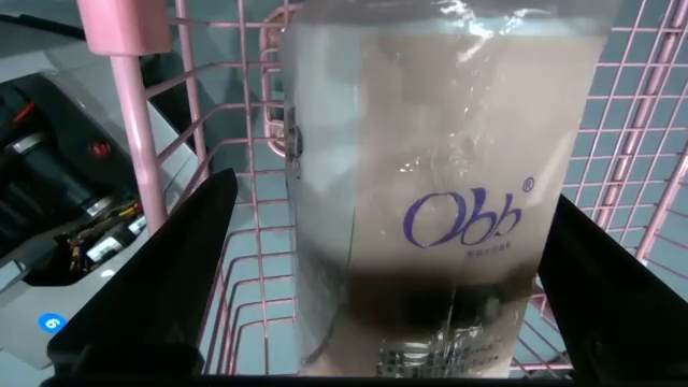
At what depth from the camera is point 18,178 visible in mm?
583

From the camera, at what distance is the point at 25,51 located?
0.514m

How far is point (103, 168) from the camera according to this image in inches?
24.05

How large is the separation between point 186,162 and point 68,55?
227 millimetres

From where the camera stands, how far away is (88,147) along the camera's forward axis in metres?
0.592

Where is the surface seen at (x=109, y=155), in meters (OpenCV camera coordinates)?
(-0.398, -0.072, 0.598)

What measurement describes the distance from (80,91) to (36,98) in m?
0.074

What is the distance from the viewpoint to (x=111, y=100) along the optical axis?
1.830ft

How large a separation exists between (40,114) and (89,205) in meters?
0.169

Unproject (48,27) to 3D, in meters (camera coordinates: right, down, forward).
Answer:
(-0.442, -0.258, 0.527)

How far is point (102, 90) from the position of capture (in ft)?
1.802

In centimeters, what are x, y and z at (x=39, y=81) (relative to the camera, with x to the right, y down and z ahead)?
(-46.7, -18.0, 53.8)

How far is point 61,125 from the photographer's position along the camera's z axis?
1.880ft

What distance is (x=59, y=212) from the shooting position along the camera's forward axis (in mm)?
622

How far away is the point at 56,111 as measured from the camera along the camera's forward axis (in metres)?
0.561
